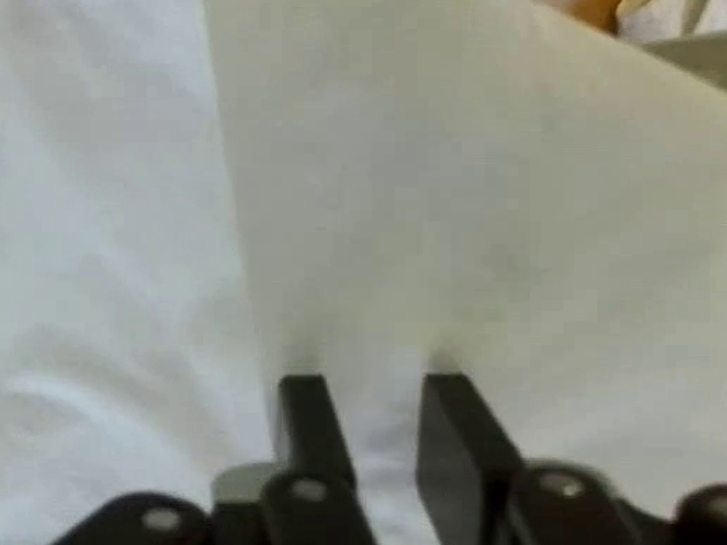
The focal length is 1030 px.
Q: Report the point-to-point distance between the spot at pixel (x=259, y=503) and the spot at pixel (x=159, y=485). Measure in cm. Roughly is fine.
A: ~11 cm
Q: Report the point-to-point distance between the spot at pixel (x=295, y=403) and the spot at pixel (x=724, y=311). Measure in cm. Roughly is fine.
A: ~7 cm
Q: Report the point-to-point distance between the spot at pixel (x=696, y=6) and the spot at pixel (x=268, y=202). Measure in cm. Roughly is fine.
A: ~31 cm
